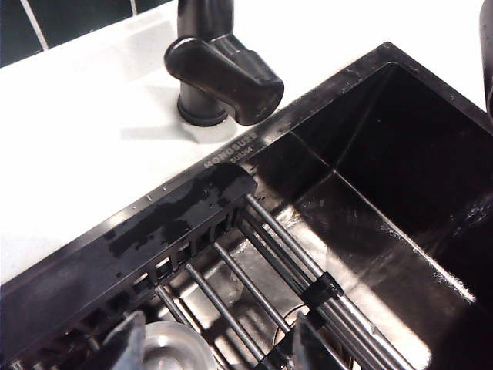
the faucet forward distance from tips along the gripper's pointing direction: 13.4 centimeters
